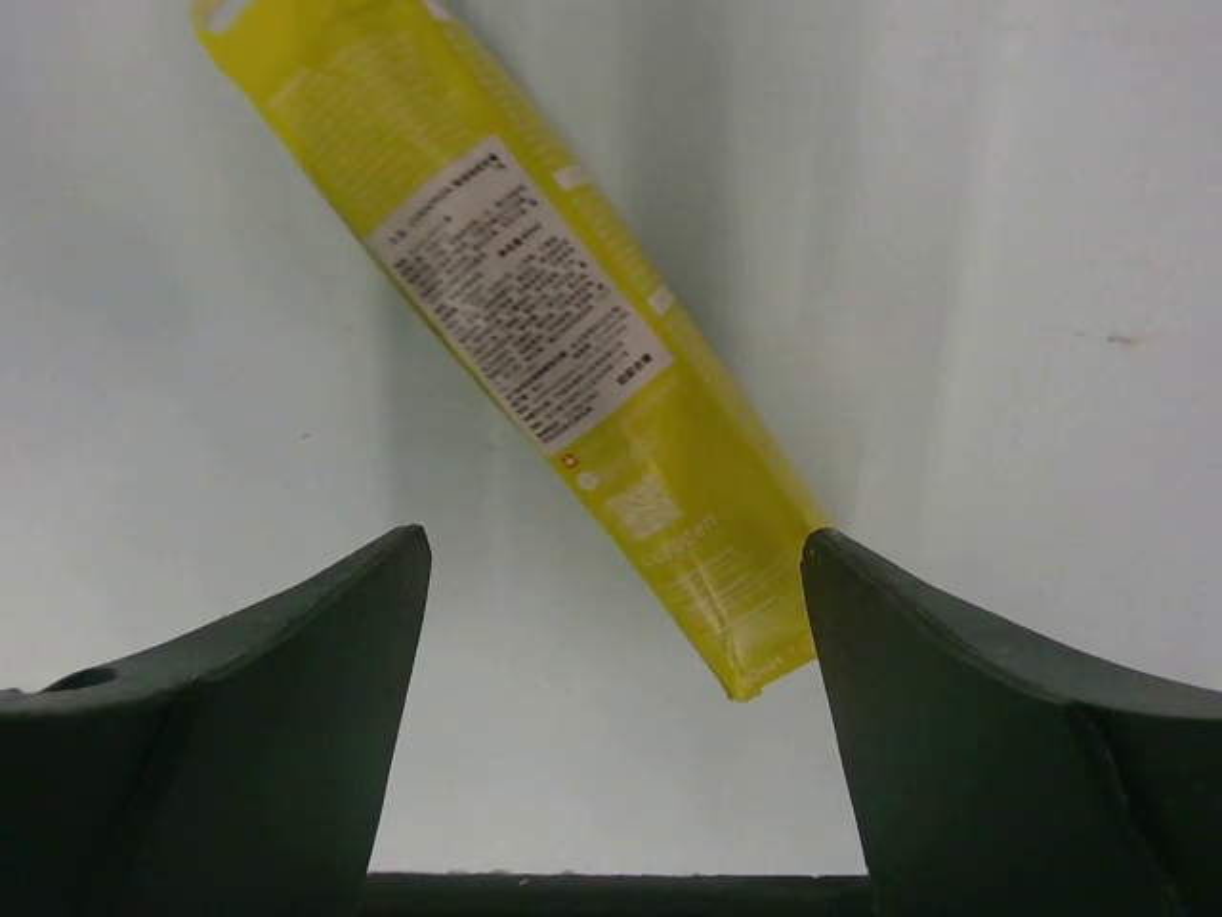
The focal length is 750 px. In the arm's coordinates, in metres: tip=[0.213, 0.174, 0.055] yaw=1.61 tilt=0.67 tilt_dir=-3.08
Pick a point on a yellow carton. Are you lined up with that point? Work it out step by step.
Yellow carton: pixel (405, 123)
Going straight down, the gripper lands at: (614, 543)
Offset right in the picture ~ -0.036 m
Offset up in the picture ~ 0.079 m
Picture right, in the arm's axes = (cos(yaw), sin(yaw)) = (cos(1.61), sin(1.61)) = (-0.039, 0.999)
Picture up, in the arm's axes = (-sin(yaw), cos(yaw)) = (-0.999, -0.039)
Move = offset right * picture right + offset up * picture up = -0.036 * (-0.039, 0.999) + 0.079 * (-0.999, -0.039) = (-0.078, -0.039) m
Target = tip + move = (0.213, 0.174) + (-0.078, -0.039) = (0.135, 0.135) m
Distance to move = sqrt((-0.078)**2 + (-0.039)**2) = 0.087 m
Lined up (within 0.02 m)? 0.087 >= 0.02, so no
